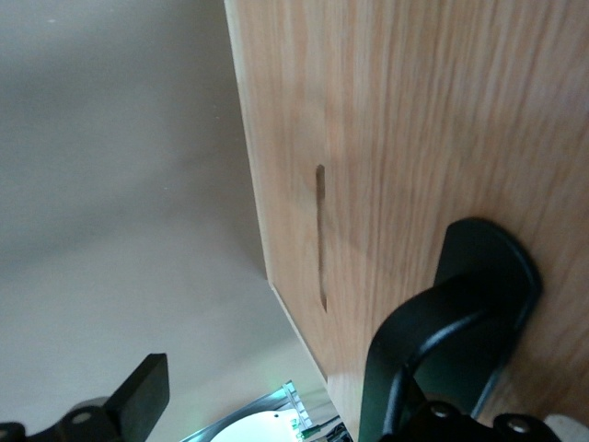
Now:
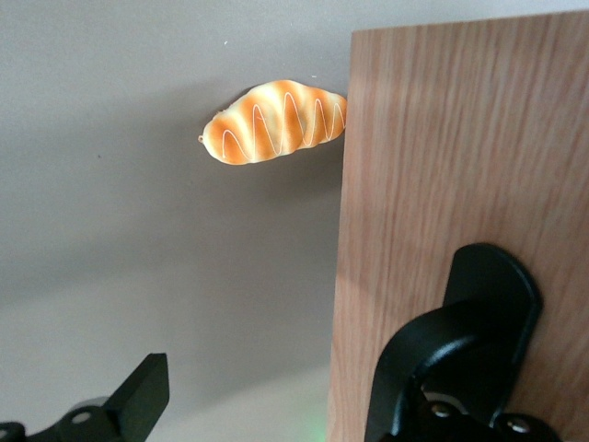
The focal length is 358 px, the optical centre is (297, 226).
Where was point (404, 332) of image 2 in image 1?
on the gripper
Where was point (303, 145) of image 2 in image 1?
out of view
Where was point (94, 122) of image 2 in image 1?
out of view
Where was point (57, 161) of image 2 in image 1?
out of view
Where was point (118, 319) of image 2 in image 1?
out of view
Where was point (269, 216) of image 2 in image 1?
out of view
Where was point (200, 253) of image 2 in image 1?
out of view
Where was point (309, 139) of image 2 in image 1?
out of view
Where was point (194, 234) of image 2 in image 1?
out of view
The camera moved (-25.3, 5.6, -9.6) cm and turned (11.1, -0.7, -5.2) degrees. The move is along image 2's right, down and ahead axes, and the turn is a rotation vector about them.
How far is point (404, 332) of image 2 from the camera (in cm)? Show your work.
Same point in image 1: it moves with the camera, so can't triangulate
Estimated depth ≈ 11.8 cm
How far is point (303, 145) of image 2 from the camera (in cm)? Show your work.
Same point in image 1: out of view, so can't triangulate
Estimated depth ≈ 31.5 cm
